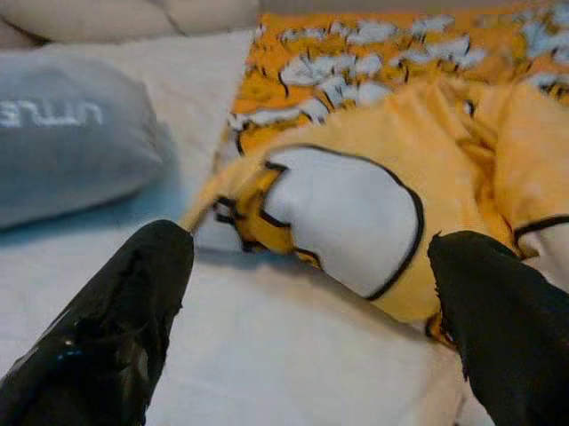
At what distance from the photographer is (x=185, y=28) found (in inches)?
39.80

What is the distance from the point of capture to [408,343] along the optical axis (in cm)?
22.6

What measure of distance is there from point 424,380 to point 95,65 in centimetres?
40.0

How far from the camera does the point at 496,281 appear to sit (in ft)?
0.243

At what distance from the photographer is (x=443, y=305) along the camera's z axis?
0.328 feet

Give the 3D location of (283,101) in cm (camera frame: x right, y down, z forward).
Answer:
(0.0, -16.2, 54.4)

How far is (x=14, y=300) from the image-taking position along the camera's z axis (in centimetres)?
28.1

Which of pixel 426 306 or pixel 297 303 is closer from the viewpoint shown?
pixel 426 306

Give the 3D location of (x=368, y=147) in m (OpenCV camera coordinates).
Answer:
(0.069, -0.050, 0.294)

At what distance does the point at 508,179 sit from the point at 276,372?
0.634ft

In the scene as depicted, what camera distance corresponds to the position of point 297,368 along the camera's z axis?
0.222 metres

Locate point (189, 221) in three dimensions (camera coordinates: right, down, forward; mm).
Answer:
(-70, 9, 274)

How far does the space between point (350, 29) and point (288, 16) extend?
0.835 feet

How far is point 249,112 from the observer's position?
51.8 centimetres

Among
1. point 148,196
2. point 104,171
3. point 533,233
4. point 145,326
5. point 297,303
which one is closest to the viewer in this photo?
point 145,326

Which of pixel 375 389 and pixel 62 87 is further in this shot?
pixel 62 87

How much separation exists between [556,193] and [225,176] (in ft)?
0.691

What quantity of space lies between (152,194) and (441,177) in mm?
272

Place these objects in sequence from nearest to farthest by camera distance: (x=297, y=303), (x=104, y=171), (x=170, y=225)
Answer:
(x=170, y=225) → (x=297, y=303) → (x=104, y=171)

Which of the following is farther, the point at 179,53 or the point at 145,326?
the point at 179,53

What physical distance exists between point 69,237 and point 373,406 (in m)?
0.289

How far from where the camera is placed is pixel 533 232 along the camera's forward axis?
0.206m

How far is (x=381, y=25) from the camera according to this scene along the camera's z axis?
888 mm
